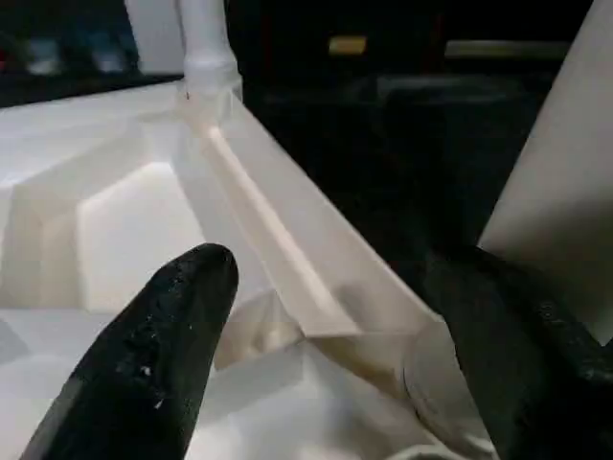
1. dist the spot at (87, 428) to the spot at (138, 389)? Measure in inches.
0.3 inches
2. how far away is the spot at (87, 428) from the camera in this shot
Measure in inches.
2.0 inches
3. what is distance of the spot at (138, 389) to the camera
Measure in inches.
2.2 inches
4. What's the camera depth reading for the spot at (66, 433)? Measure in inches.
1.9 inches
